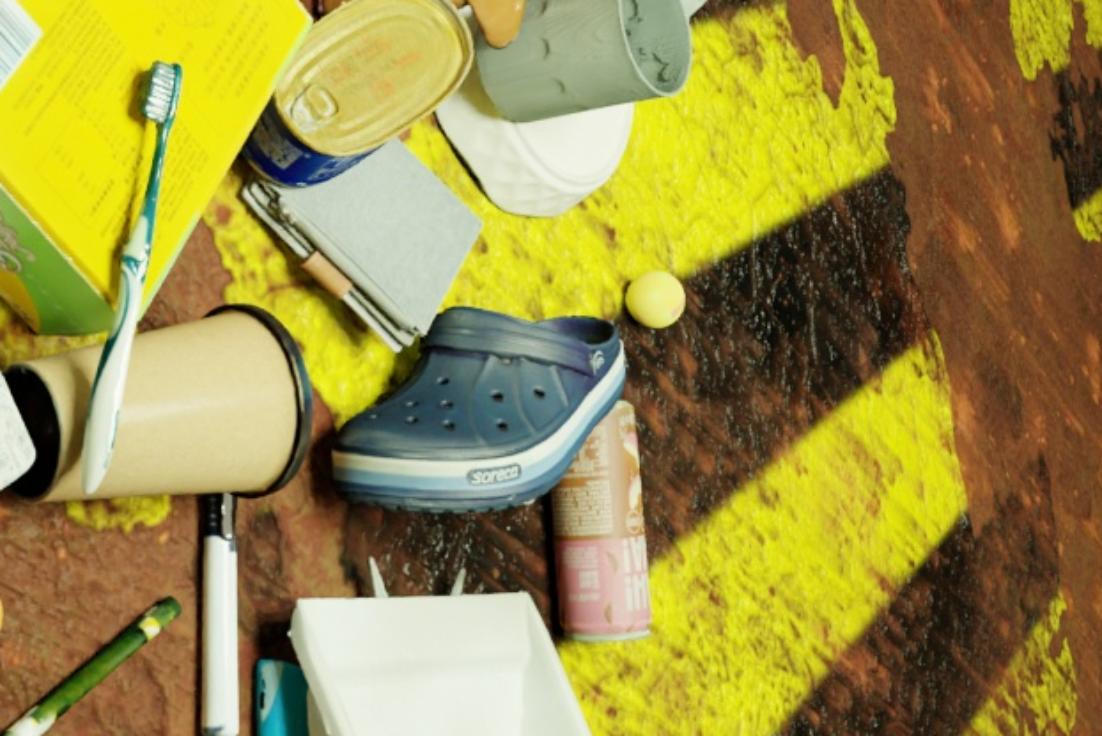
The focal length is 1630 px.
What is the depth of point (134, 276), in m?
0.68
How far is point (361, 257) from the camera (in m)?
0.88
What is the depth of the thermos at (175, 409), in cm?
73.7
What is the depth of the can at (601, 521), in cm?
102.9
